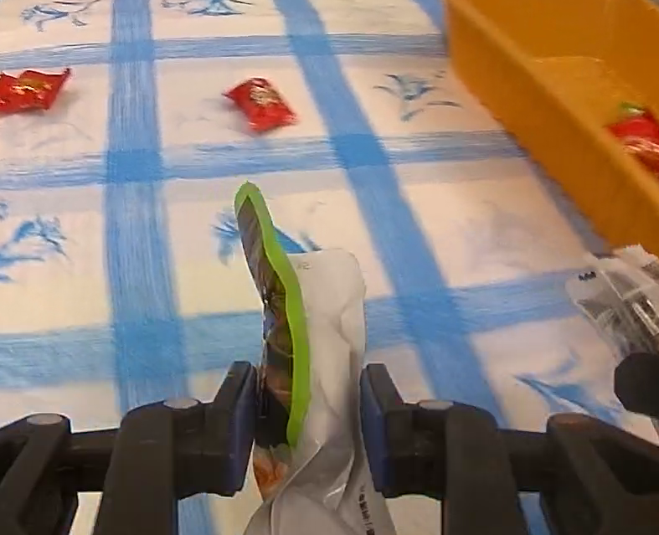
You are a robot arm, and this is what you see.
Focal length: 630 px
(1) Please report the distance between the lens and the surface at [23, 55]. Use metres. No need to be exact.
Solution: About 0.35 metres from the camera.
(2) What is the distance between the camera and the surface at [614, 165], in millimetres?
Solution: Approximately 275 millimetres.
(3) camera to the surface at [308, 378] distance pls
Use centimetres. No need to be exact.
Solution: Estimated at 14 centimetres.
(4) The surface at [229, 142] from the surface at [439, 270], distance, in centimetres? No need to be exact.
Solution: ~13 centimetres
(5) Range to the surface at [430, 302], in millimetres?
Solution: 274 millimetres.
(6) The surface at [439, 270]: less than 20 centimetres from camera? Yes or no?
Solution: no
